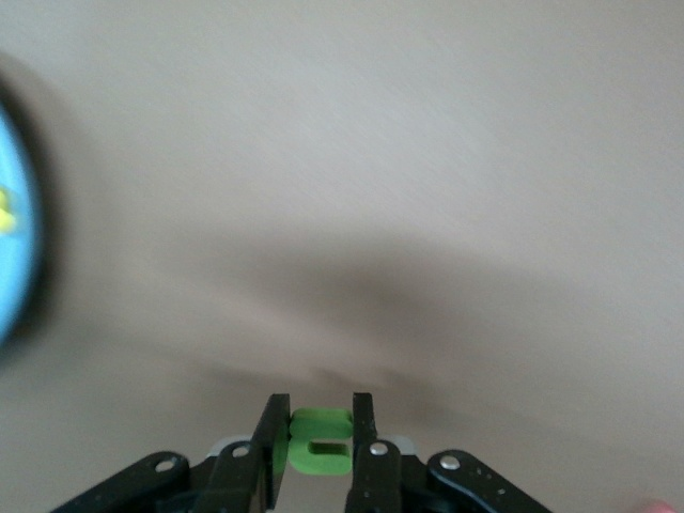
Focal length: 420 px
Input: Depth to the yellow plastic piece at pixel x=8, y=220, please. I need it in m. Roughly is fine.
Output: 0.20 m or so.
